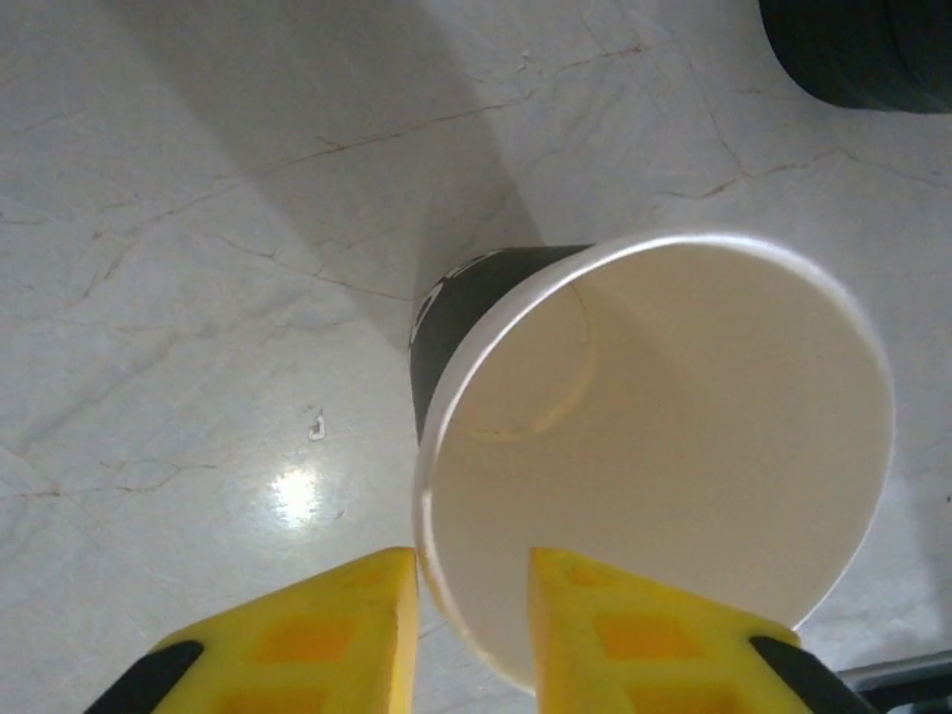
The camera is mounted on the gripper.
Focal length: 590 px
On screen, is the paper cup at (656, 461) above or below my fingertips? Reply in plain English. The paper cup at (656, 461) appears above the fingertips in the image.
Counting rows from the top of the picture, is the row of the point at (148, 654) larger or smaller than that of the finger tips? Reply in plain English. The row number is larger for the point at (148, 654).
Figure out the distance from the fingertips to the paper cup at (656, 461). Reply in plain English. The paper cup at (656, 461) is located 8 cm from the end effector's fingertips.
